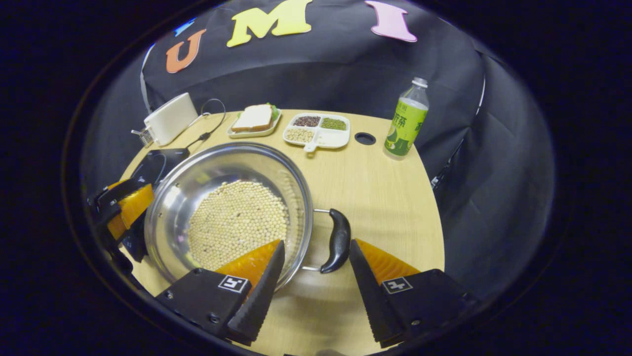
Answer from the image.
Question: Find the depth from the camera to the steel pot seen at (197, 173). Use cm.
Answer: 23.8 cm

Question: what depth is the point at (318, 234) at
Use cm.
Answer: 22.1 cm

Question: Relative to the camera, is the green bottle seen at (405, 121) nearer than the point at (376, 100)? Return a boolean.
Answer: true

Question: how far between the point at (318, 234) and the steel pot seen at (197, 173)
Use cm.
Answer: 25.2 cm

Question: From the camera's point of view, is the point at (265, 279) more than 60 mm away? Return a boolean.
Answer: true

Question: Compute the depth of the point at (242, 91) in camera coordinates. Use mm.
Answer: 534 mm

